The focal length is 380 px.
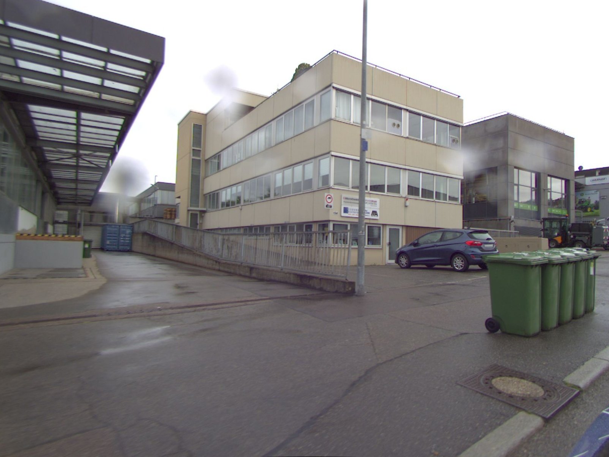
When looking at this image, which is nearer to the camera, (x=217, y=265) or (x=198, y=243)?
(x=217, y=265)

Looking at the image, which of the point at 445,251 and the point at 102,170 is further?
the point at 102,170

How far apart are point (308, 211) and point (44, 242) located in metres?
11.3

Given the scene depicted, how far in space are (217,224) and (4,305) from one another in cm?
2577

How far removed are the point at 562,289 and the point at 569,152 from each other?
31235 mm

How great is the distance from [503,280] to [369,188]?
1453 centimetres

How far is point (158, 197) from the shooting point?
5211cm

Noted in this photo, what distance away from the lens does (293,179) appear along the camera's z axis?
2158 cm

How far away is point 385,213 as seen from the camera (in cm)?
1987

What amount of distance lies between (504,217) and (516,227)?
1050 millimetres

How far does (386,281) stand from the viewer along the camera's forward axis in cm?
1014

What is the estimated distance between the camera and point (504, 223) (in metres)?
26.2

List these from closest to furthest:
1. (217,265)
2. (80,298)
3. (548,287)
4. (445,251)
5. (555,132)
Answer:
1. (548,287)
2. (80,298)
3. (445,251)
4. (217,265)
5. (555,132)

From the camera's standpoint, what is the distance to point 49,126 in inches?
533

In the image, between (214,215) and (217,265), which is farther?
(214,215)

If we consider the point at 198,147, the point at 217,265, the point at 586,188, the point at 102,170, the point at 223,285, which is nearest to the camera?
the point at 223,285

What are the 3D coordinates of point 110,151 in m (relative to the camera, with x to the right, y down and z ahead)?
(-8.02, -3.08, 15.73)

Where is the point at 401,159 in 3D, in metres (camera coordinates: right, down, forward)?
(5.31, -3.64, 20.55)

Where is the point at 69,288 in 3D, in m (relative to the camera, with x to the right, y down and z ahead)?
(-5.27, 1.30, 8.60)

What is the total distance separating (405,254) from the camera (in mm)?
14780

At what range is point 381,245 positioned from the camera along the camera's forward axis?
1987cm

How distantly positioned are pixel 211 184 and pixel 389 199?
63.2ft

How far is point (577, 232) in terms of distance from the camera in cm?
2314
